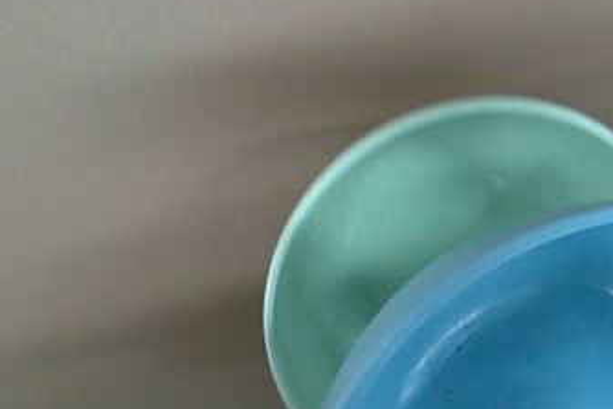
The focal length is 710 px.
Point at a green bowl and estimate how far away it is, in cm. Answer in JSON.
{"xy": [457, 169], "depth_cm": 24.0}
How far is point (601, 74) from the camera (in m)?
0.249
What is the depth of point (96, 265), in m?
0.253
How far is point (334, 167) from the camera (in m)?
0.219
